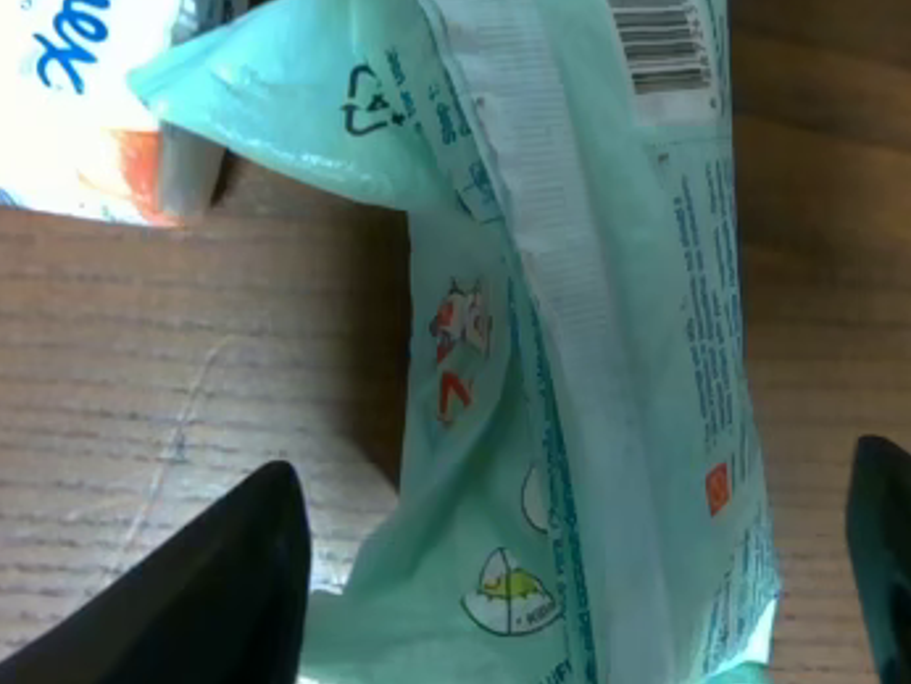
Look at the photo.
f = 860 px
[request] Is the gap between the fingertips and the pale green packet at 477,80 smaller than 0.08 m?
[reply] yes
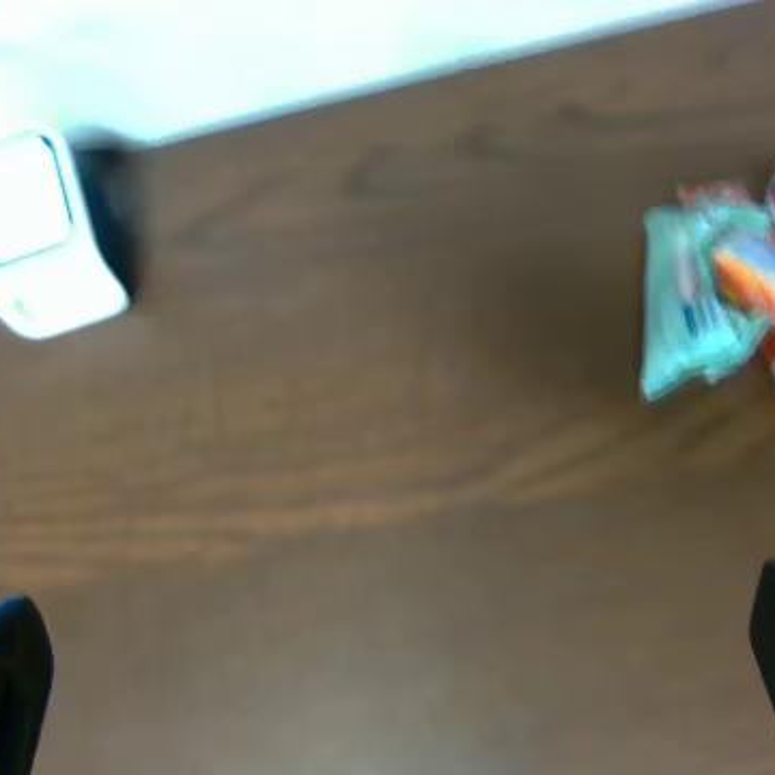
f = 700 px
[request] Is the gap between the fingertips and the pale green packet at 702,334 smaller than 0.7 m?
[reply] yes
